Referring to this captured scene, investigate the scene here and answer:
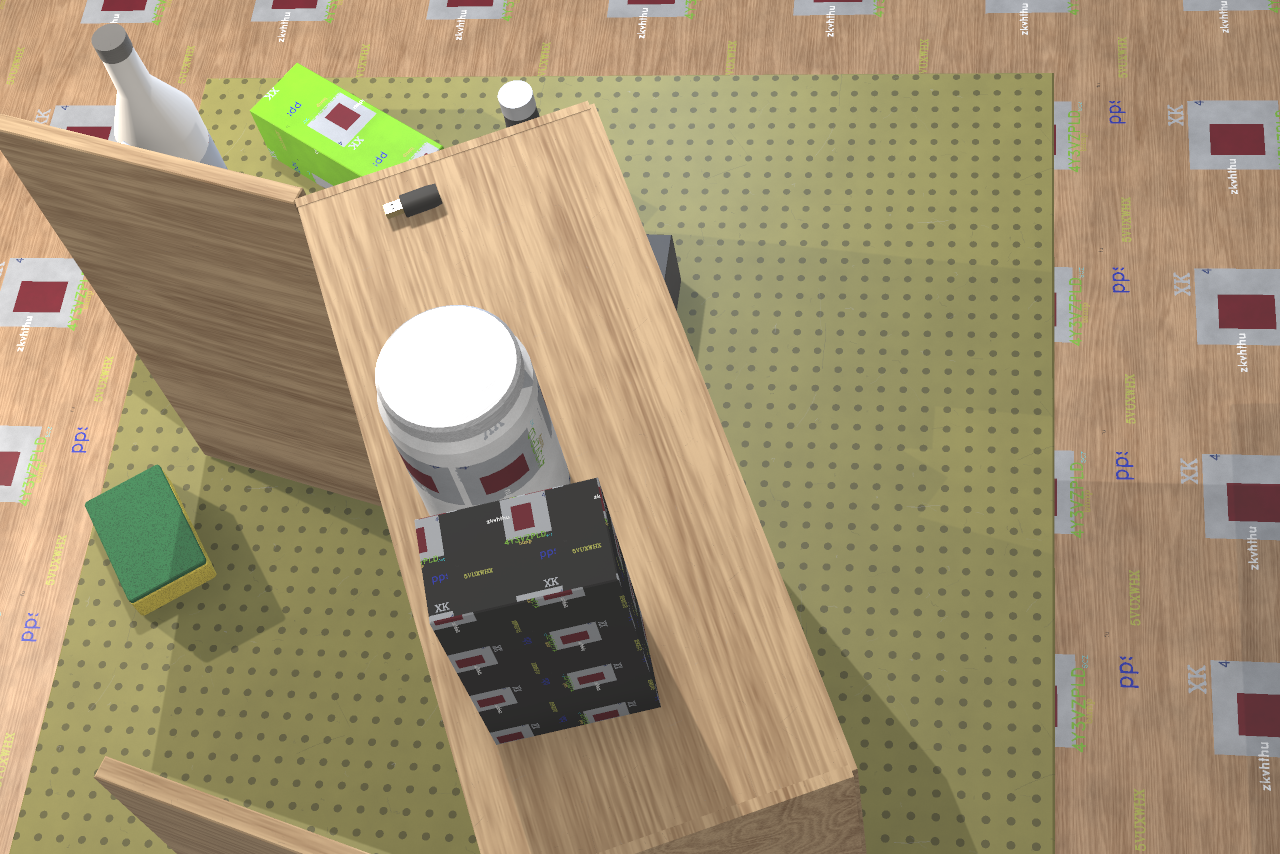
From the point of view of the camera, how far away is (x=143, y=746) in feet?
5.545

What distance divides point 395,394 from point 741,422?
2.414 ft

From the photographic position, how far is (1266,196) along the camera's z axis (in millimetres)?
2659

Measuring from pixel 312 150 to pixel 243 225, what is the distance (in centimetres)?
52.3

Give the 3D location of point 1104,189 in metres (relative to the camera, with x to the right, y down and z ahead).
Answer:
(0.628, -0.321, 2.698)

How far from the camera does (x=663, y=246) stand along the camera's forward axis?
178.1cm

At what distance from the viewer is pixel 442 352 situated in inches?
42.34

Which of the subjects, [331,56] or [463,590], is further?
[331,56]

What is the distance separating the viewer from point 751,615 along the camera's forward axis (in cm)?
114.4

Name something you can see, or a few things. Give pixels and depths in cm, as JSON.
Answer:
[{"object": "jar", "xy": [466, 410], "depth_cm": 105.5}, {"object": "box", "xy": [332, 130], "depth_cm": 189.7}]

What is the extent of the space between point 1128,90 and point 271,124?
4.446ft

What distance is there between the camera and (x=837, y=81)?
6.365ft

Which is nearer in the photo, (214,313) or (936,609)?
(214,313)

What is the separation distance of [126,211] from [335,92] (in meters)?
0.515

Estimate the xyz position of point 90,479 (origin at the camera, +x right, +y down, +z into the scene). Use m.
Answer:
(-0.739, 0.071, 2.684)

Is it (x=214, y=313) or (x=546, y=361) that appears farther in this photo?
(x=214, y=313)

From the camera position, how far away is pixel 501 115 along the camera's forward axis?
6.477 ft

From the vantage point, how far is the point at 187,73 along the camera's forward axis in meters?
3.017
